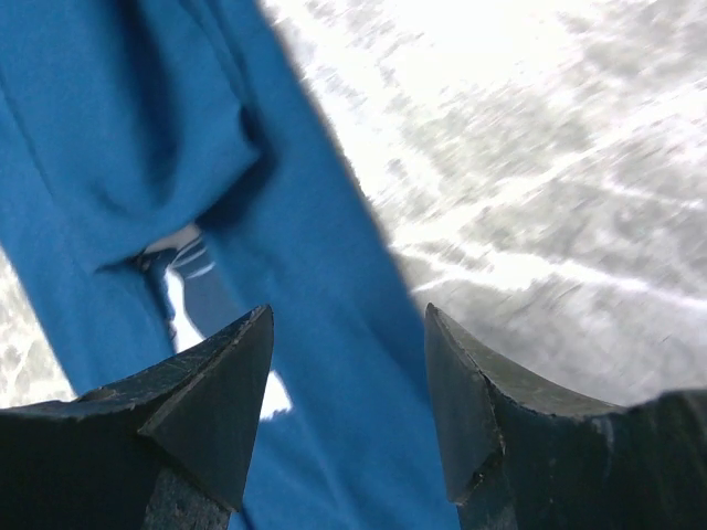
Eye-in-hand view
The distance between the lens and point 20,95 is 22 centimeters.
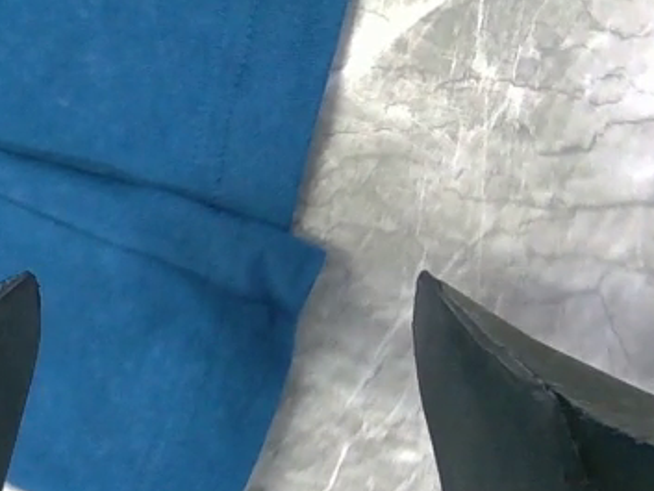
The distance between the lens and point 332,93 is 16 centimeters.
